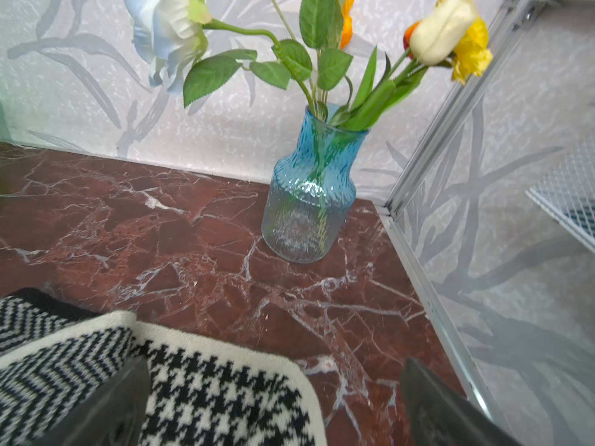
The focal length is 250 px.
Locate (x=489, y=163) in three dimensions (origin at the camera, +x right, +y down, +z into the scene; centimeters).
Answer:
(30.8, -8.9, 44.0)

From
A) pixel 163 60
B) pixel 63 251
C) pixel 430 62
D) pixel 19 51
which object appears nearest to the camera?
pixel 163 60

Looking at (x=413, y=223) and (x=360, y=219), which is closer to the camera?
(x=360, y=219)

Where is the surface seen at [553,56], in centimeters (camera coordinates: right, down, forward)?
(34.0, -20.9, 37.5)

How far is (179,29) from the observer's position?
16.2cm

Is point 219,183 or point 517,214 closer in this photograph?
point 517,214

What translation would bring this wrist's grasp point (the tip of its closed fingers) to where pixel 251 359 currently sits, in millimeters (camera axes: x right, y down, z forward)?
(-42, 89, 175)

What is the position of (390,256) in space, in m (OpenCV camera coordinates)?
(0.164, 0.056, 0.469)

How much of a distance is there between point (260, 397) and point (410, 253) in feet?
1.311

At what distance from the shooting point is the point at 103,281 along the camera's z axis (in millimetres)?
287

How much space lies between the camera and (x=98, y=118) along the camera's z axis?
43.0 centimetres

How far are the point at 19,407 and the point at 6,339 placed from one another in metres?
0.100

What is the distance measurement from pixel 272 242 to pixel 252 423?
21.4cm

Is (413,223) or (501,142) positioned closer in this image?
(501,142)

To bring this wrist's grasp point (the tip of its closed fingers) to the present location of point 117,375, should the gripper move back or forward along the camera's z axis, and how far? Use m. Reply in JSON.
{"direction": "back", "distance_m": 0.020}

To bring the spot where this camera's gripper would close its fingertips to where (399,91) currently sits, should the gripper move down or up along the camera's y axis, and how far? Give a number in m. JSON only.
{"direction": "up", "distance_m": 0.173}

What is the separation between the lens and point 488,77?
1.473 feet

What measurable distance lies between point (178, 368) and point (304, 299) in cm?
17.4

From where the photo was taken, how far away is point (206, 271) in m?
0.338

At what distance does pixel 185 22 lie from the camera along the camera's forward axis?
16.2cm

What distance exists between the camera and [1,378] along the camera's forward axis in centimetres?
16.4

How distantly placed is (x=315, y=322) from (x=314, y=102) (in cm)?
25.4

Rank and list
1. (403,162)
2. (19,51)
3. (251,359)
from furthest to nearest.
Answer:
1. (403,162)
2. (19,51)
3. (251,359)

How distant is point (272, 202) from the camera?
0.361 meters

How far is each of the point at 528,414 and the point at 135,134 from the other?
72.8 cm

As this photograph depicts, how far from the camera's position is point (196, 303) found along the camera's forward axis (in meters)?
0.304

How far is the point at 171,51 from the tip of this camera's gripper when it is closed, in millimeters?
196
